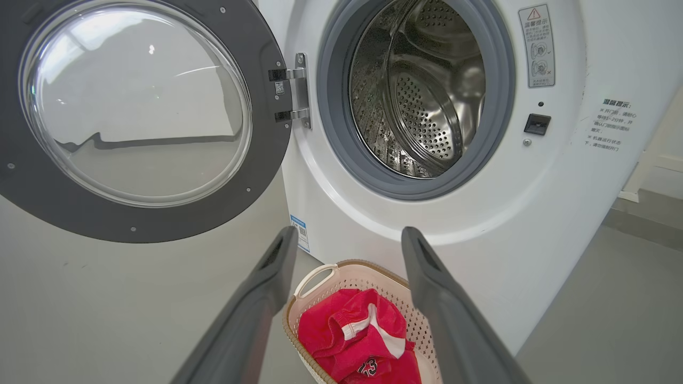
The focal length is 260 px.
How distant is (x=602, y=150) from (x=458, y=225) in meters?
0.20

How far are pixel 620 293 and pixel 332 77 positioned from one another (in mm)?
849

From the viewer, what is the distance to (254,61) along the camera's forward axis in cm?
42.9

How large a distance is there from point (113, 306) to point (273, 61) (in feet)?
2.19

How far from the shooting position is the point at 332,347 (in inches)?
16.01

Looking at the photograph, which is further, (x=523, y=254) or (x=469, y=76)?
(x=469, y=76)

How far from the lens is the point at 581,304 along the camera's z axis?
57.7cm

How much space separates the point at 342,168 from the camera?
20.61 inches

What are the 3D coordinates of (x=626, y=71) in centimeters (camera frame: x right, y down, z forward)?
(24.9, -10.3, 20.9)

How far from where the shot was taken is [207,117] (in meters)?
0.42

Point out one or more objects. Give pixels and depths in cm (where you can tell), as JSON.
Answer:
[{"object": "basket", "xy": [325, 290]}, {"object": "clothes", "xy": [352, 331], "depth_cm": 39.4}]

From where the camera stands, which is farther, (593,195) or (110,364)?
(110,364)

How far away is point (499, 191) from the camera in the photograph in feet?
1.11

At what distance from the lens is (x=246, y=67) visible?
42.5cm

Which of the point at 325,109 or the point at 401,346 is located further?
the point at 325,109

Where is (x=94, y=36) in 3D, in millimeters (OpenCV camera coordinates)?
(-311, -196, 315)

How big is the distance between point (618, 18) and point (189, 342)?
76.7cm

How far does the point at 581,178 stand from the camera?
0.26 metres
